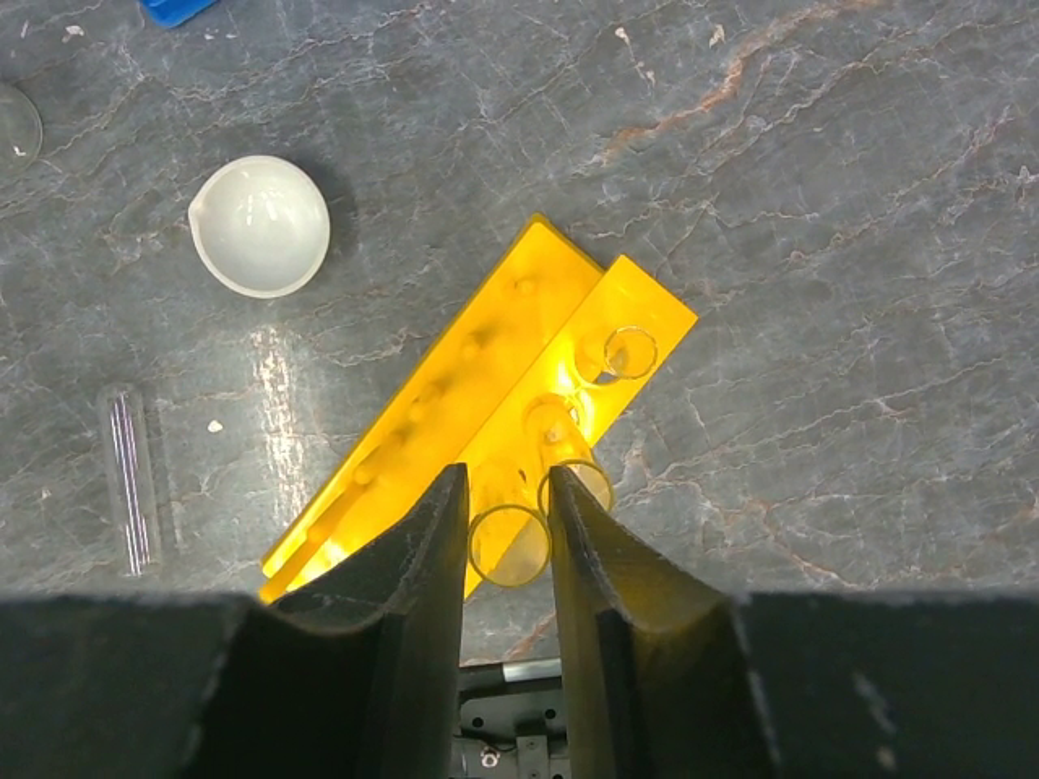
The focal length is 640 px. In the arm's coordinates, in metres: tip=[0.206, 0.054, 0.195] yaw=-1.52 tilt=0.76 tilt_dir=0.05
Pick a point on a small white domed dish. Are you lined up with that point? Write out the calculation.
Small white domed dish: at (257, 218)
Going straight down, the gripper lands at: (509, 419)
Gap right in the image ~ -0.122 m
Gap up in the image ~ 0.088 m
Image right, in the arm's axes = (cos(yaw), sin(yaw)) = (cos(-1.52), sin(-1.52)) = (0.051, -0.999)
Image up, in the arm's axes = (-sin(yaw), cos(yaw)) = (0.999, 0.051)
Move = gap right * image right + gap up * image up = -0.122 * (0.051, -0.999) + 0.088 * (0.999, 0.051) = (0.082, 0.126) m
Goal = tip + move = (0.206, 0.054) + (0.082, 0.126) = (0.288, 0.180) m
Length of the move = sqrt(0.082**2 + 0.126**2) = 0.150 m
Lined up (within 0.02 m)? 0.150 >= 0.02, so no
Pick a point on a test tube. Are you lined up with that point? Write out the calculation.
Test tube: at (120, 404)
Going straight down, the gripper lands at: (509, 419)
Gap right in the image ~ -0.202 m
Gap up in the image ~ -0.004 m
Image right, in the arm's axes = (cos(yaw), sin(yaw)) = (cos(-1.52), sin(-1.52)) = (0.051, -0.999)
Image up, in the arm's axes = (-sin(yaw), cos(yaw)) = (0.999, 0.051)
Move = gap right * image right + gap up * image up = -0.202 * (0.051, -0.999) + (-0.004) * (0.999, 0.051) = (-0.014, 0.202) m
Goal = tip + move = (0.206, 0.054) + (-0.014, 0.202) = (0.192, 0.256) m
Length of the move = sqrt((-0.014)**2 + 0.202**2) = 0.202 m
Lined up (within 0.02 m)? 0.202 >= 0.02, so no
